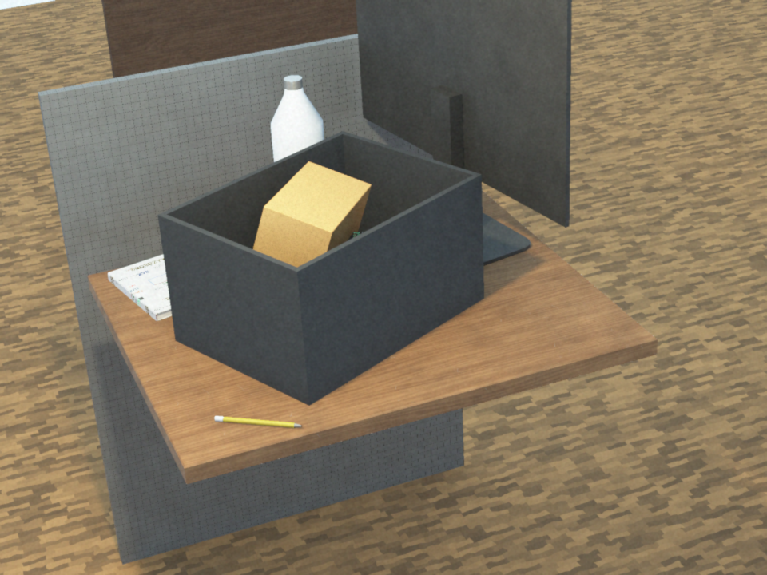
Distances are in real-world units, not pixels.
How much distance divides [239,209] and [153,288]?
232mm

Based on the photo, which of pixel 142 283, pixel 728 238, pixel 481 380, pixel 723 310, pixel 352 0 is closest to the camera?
pixel 481 380

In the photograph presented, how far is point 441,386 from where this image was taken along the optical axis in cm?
211.3

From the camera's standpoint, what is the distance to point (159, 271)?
2450mm

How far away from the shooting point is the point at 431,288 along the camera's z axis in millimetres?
2221

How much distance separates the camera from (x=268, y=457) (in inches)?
79.28

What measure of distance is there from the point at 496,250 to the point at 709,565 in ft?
2.778

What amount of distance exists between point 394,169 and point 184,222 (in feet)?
1.281

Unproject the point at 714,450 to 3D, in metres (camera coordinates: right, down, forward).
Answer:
(0.729, 0.360, 3.173)

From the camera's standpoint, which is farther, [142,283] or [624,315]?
[142,283]

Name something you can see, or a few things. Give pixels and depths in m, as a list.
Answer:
- pen [256,422]: 2.044 m
- box [311,215]: 2.112 m

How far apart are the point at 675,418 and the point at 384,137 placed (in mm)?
1042

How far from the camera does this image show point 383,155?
2.354 metres

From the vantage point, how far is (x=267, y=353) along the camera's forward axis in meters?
2.107

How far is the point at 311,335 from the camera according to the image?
80.42 inches

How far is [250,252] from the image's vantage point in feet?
6.685

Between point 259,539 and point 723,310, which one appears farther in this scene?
point 723,310

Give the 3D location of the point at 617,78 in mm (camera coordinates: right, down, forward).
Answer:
(846, -754, 5199)
